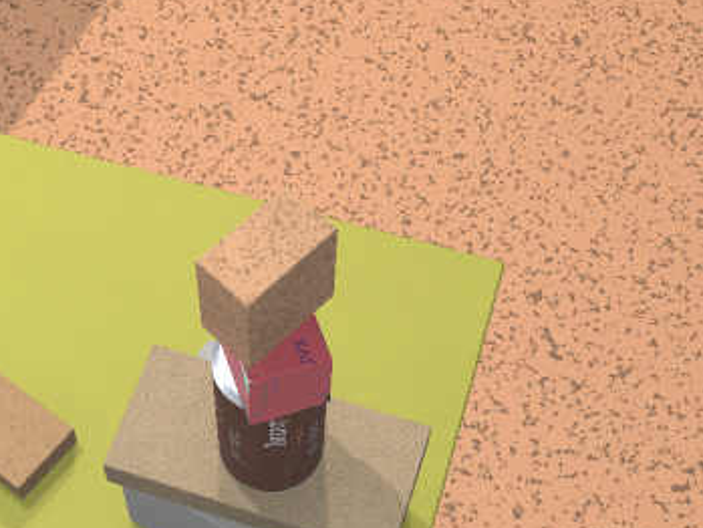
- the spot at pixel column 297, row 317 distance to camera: 74.4 centimetres
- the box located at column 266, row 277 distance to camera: 69.3 centimetres
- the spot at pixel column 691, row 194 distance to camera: 211.7 centimetres
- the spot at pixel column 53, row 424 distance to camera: 101.8 centimetres
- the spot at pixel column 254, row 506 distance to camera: 88.6 centimetres
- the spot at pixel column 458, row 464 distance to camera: 188.4 centimetres
